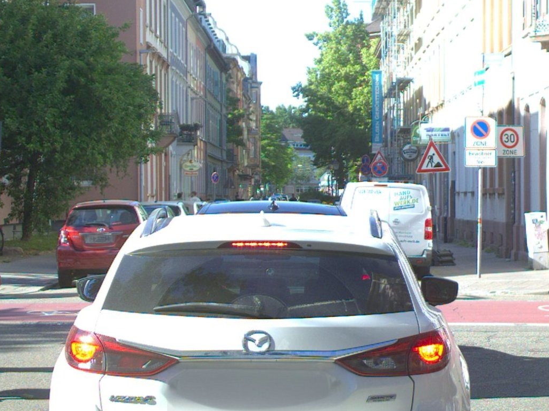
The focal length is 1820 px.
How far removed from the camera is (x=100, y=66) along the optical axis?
4523 cm

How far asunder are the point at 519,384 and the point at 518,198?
31063 mm

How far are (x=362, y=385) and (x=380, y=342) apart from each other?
186 mm

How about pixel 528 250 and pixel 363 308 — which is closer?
pixel 363 308

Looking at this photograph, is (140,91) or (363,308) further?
(140,91)

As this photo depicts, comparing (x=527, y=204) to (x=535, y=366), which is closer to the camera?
(x=535, y=366)

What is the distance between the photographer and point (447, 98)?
2841 inches

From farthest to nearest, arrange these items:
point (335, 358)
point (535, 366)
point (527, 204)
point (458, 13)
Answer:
point (458, 13), point (527, 204), point (535, 366), point (335, 358)

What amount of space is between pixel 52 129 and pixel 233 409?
38.0 m

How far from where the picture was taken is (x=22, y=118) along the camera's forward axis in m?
43.3

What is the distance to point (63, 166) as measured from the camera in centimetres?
5404

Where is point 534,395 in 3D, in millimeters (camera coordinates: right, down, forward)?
(1993, 1449, 13911)

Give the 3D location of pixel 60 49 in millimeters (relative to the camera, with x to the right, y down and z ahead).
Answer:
(-5388, -3902, 46340)

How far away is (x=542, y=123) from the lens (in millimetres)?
40657

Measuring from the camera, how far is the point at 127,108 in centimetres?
4522

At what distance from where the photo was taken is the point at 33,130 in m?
44.4

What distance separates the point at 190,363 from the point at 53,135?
37508mm

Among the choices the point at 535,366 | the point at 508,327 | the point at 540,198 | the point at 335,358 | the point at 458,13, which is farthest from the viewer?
the point at 458,13

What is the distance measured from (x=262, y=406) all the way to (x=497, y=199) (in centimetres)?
4430

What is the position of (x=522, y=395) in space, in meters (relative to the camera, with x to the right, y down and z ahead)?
(1.90, 1.45, 13.95)

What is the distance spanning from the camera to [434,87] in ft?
257

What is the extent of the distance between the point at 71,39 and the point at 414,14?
30.2 metres

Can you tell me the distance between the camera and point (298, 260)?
756 centimetres
